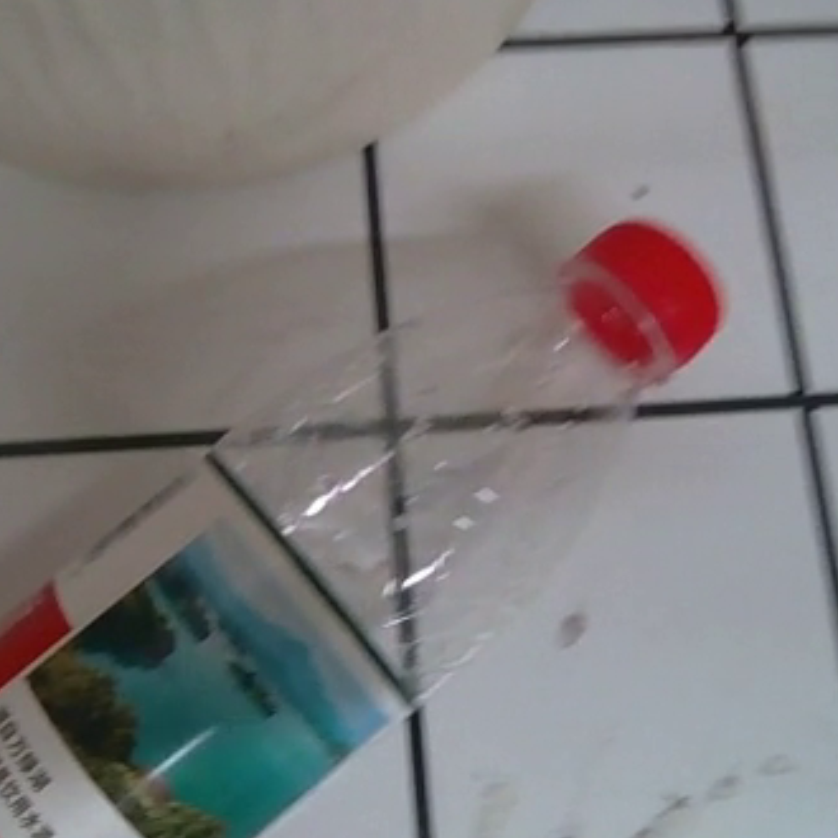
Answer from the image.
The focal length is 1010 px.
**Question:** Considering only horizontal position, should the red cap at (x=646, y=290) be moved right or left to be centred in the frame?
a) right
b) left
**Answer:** b) left

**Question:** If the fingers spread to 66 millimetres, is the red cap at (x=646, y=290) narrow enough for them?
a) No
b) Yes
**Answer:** b) Yes

